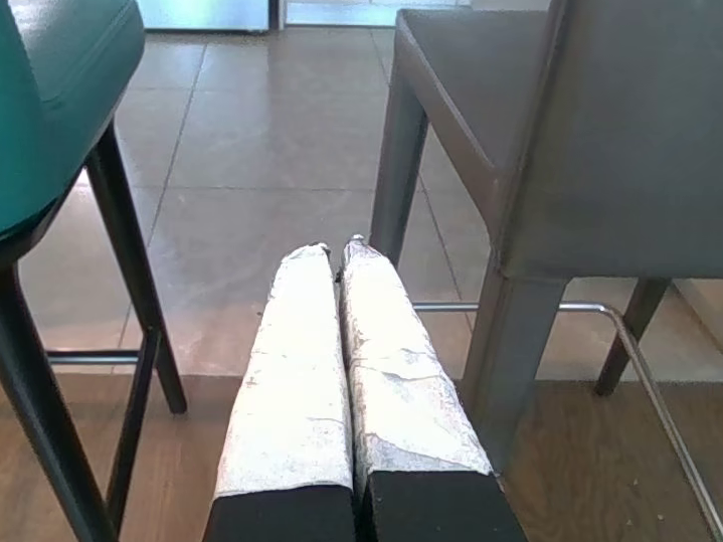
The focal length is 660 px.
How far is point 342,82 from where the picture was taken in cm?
204.7

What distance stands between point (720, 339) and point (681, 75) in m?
0.970

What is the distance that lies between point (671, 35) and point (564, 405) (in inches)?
31.76

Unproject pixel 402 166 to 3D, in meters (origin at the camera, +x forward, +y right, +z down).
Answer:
(0.768, 0.044, -0.119)

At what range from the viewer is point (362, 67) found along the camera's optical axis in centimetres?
216.8

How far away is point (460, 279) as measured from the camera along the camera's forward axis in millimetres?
1287

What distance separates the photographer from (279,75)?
2.067m

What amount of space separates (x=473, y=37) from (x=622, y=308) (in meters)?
0.773

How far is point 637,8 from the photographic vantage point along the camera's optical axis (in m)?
0.313

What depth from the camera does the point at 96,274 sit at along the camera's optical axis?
3.921ft

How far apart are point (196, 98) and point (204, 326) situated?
1.018 metres

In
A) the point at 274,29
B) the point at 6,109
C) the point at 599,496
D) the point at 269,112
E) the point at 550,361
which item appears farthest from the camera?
the point at 274,29

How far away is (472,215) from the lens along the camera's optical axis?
4.857 feet

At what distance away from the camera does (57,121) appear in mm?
381

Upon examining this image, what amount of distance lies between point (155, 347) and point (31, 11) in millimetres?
446

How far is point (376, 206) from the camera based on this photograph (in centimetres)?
81.8

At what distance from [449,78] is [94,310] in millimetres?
819

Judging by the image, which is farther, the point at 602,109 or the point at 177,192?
the point at 177,192

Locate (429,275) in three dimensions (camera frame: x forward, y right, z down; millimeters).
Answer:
(1285, 126, 8)

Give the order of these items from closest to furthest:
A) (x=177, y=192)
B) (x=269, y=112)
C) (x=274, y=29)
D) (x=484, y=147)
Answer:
(x=484, y=147), (x=177, y=192), (x=269, y=112), (x=274, y=29)

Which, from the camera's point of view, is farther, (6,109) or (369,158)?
(369,158)

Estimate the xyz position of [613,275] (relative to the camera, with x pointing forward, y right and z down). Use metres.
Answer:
(0.406, 0.146, 0.003)
